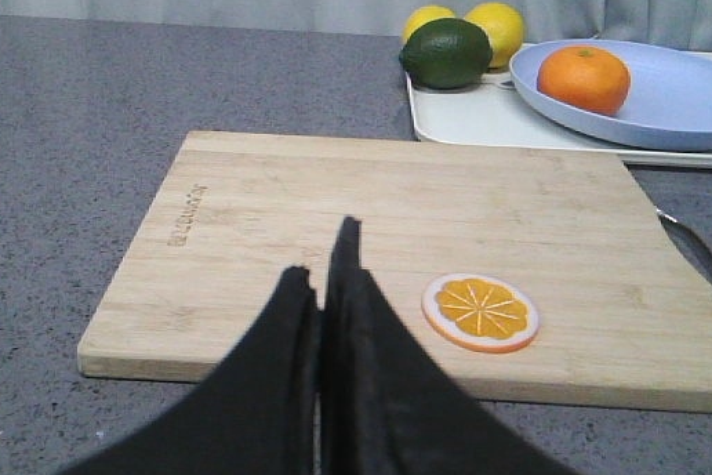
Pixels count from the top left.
Grasp planning: width of the fruit at pixel x=447, y=54? Measure in millimeters. Answer in JSON.

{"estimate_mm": 85}

For my depth test, please say which of the cutting board and the plate is the farther object. Answer in JSON.

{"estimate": "plate"}

